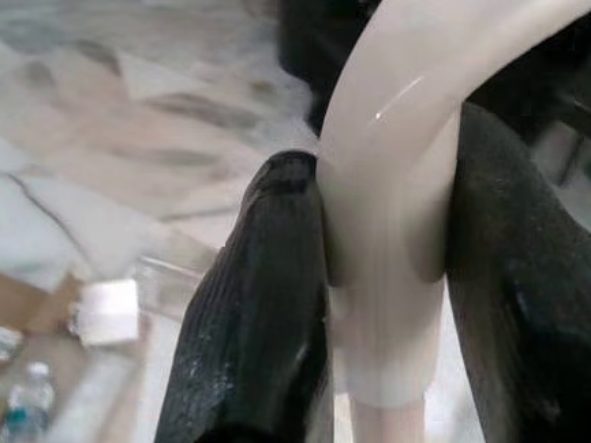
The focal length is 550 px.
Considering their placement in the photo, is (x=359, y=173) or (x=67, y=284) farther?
(x=67, y=284)

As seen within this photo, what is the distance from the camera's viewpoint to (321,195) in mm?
78

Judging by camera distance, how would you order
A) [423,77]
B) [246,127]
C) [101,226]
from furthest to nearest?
[246,127] → [101,226] → [423,77]

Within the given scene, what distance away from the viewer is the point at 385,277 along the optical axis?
84mm

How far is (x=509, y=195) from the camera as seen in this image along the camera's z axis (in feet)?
0.216

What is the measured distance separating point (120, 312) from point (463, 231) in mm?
848

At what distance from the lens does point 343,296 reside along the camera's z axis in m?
0.091

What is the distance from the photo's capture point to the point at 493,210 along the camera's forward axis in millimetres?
65

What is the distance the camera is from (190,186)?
1088mm

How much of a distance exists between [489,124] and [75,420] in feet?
2.646

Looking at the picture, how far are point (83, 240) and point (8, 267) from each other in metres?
0.120

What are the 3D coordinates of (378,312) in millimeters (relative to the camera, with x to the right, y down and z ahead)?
(14, 15, 91)

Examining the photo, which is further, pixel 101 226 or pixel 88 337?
pixel 101 226

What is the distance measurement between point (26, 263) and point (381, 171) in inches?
38.21

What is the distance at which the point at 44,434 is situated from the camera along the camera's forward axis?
2.421ft

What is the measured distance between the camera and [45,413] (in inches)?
29.50

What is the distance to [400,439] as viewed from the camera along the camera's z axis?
124 millimetres

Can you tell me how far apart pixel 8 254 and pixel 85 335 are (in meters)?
0.229

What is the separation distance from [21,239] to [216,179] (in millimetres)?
362

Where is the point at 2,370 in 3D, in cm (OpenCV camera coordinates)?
(-40.4, 20.4, 79.3)

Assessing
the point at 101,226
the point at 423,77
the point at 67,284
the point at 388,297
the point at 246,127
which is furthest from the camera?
the point at 246,127

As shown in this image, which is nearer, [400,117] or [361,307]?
[400,117]

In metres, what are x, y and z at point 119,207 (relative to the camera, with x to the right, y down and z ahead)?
(-0.323, -0.026, 1.028)
